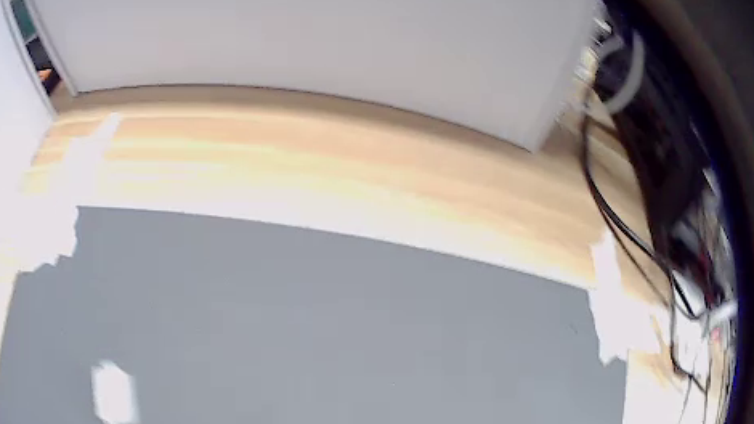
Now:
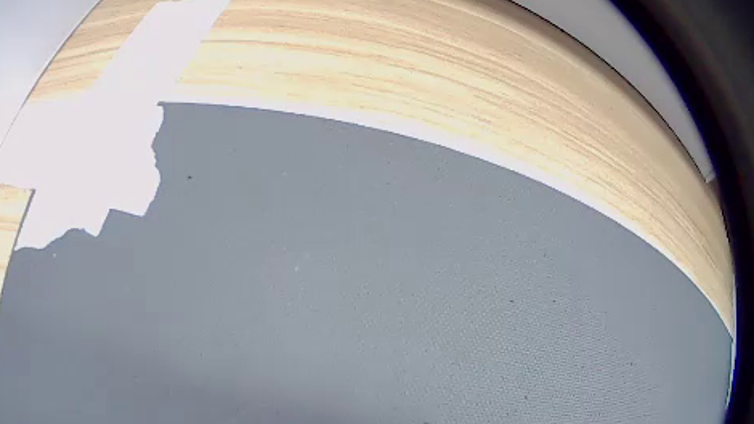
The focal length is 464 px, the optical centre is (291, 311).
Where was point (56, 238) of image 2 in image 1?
[38, 268]
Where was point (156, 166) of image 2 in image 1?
[77, 237]
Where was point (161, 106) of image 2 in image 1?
[77, 208]
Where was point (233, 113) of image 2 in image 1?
[106, 211]
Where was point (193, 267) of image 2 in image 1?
[88, 277]
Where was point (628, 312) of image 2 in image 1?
[301, 277]
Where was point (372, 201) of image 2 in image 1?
[153, 244]
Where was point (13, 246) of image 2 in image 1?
[18, 272]
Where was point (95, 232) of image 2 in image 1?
[54, 265]
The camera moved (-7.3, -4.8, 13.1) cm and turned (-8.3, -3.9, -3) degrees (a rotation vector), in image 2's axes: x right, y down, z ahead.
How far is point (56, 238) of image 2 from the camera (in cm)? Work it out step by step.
Match in image 1: (38, 268)
Lens distortion: too large to triangulate
Depth ≈ 10.3 cm
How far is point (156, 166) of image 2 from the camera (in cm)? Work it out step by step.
Match in image 1: (77, 237)
Lens distortion: too large to triangulate
Depth ≈ 10.3 cm
